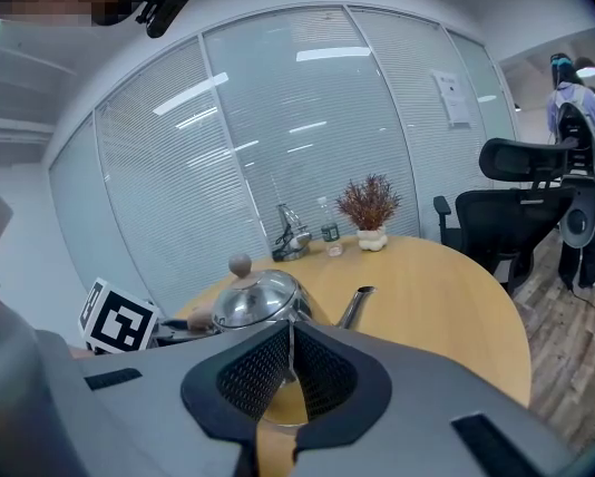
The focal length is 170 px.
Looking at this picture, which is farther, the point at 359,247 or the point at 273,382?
the point at 359,247

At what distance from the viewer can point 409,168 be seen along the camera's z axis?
0.974 meters

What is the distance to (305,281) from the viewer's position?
536mm

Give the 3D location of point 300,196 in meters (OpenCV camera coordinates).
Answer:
(0.017, -0.247, 0.980)

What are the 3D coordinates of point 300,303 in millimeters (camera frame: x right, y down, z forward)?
(3, 64, 159)

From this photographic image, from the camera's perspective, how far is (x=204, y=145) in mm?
851

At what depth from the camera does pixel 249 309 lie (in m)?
0.140

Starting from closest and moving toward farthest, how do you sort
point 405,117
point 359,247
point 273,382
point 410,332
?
point 273,382, point 410,332, point 359,247, point 405,117

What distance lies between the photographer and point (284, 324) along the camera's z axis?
0.096m

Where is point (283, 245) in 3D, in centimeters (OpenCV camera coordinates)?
(-6.5, 3.4, 77.8)

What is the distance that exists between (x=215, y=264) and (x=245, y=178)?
588mm

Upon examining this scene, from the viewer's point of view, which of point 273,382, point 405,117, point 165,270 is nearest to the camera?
point 273,382

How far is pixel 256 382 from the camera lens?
0.220 feet

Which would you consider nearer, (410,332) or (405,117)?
(410,332)

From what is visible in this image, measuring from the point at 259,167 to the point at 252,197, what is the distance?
181 mm

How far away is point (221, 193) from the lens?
3.072ft

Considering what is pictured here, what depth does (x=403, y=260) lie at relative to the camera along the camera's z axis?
1.526 ft

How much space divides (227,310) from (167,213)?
44.55 inches

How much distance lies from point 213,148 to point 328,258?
89.0cm

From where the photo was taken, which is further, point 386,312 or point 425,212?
point 425,212

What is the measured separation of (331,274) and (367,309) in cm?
19.6

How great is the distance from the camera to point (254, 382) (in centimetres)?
6.6

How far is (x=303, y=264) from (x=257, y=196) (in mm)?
532
